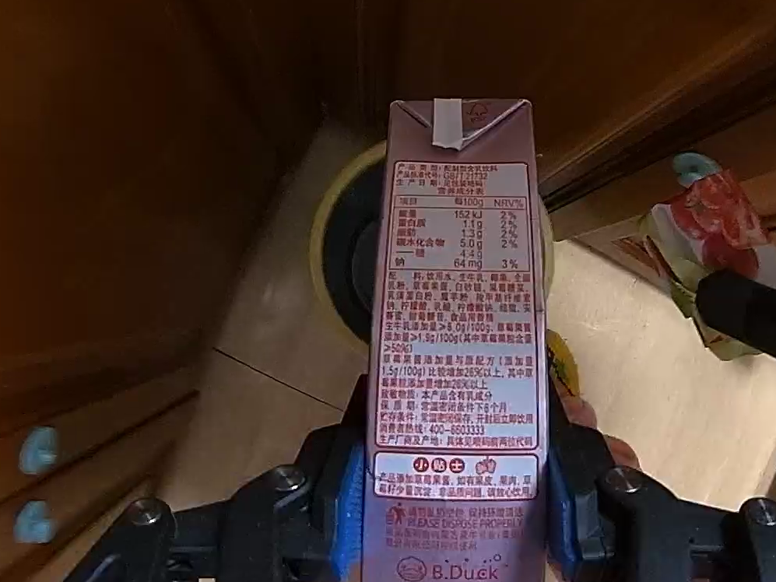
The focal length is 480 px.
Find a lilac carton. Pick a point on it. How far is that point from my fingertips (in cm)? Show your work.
Where the fingertips would meet: pixel (445, 395), depth ≈ 13.1 cm
Lilac carton: pixel (455, 386), depth ≈ 9.4 cm
Ahead = object depth - fingertip depth = 9.4 - 13.1 = -3.7 cm
Right of the fingertips ≈ 0.2 cm
Down from the fingertips ≈ -1.1 cm
Distance = sqrt(ahead^2 + right^2 + down^2) = sqrt((-3.7)^2 + 0.2^2 + (-1.1)^2) = 3.9 cm
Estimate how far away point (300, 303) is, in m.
0.632
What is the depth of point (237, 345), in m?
0.611
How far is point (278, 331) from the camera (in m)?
0.624
